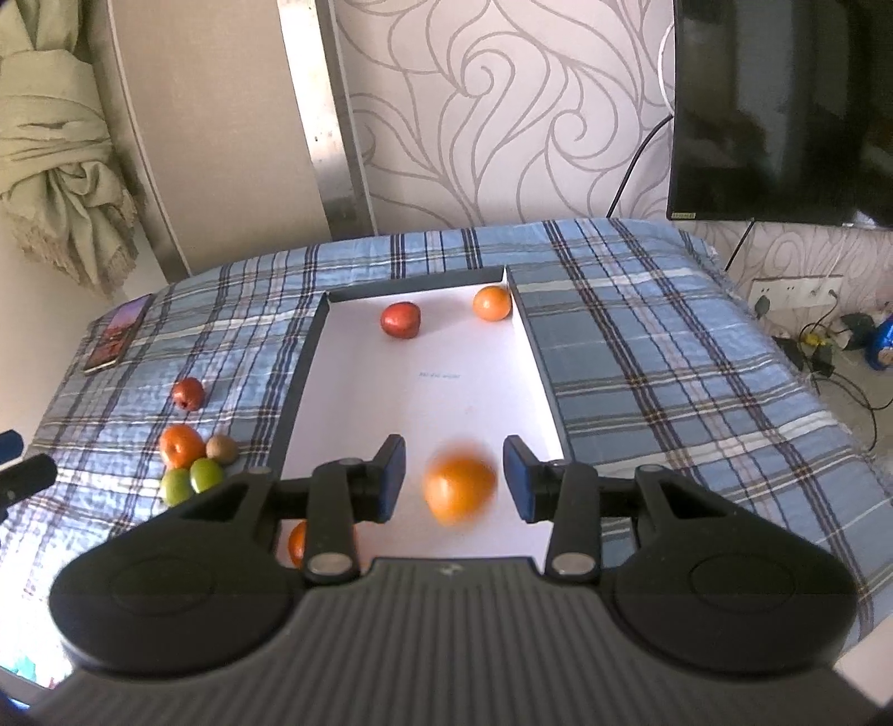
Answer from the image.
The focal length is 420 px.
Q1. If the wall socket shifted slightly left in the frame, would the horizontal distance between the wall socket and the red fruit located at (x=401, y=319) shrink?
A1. yes

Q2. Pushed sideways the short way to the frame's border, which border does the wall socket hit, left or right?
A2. right

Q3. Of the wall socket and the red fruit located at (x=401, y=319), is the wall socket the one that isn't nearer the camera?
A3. yes

